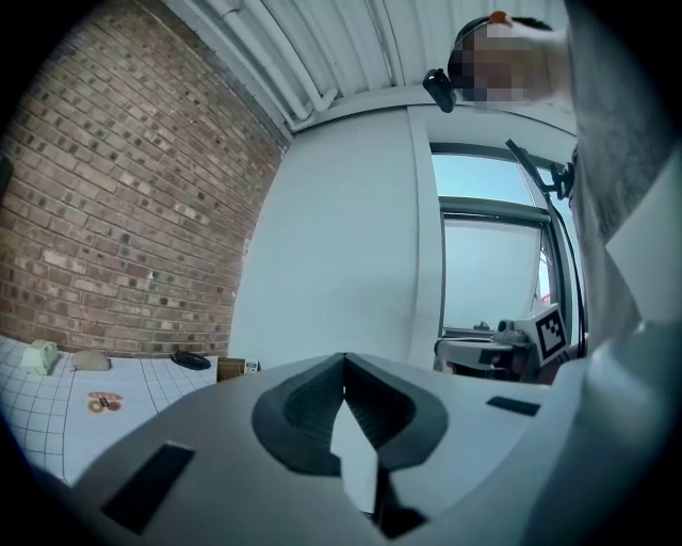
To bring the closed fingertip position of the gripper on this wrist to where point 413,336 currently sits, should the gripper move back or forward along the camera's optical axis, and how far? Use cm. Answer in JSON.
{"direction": "forward", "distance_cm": 43.7}

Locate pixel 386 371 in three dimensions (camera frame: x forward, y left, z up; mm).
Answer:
(80, -25, -54)

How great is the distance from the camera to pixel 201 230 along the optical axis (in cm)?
71.5

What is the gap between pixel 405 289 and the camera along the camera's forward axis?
0.619m

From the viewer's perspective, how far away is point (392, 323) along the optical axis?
604 mm

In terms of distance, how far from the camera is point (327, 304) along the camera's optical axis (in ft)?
2.366

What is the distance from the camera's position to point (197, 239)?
27.56 inches

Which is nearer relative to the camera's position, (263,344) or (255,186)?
(263,344)

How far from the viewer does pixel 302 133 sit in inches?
49.04

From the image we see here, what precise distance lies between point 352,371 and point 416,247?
657 mm

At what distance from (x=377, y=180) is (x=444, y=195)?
0.520 m

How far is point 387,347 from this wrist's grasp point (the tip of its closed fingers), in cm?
55.7

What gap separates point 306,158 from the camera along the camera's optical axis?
1082 mm

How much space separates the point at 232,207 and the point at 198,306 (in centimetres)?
63.8

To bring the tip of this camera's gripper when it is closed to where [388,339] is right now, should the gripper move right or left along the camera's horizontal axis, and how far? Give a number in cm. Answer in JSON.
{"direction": "right", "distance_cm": 17.9}

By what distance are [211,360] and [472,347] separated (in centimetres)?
112.0

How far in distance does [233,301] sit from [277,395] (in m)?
1.126

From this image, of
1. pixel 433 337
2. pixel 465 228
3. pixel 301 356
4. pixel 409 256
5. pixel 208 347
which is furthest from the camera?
pixel 465 228

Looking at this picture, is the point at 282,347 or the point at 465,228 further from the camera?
the point at 465,228

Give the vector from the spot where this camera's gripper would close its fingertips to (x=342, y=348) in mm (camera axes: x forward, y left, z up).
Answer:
(538, 1, -255)

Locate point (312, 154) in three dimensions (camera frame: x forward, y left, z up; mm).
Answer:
(1070, 218, 944)

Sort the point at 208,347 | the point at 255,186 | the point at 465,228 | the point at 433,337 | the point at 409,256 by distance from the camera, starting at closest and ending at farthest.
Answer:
the point at 433,337 → the point at 409,256 → the point at 208,347 → the point at 465,228 → the point at 255,186

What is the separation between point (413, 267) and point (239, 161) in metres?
1.243

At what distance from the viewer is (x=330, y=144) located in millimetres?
1033

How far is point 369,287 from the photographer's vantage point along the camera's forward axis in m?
0.675

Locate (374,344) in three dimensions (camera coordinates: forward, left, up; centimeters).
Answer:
(60.7, -13.4, -27.8)

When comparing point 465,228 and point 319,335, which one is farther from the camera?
point 465,228
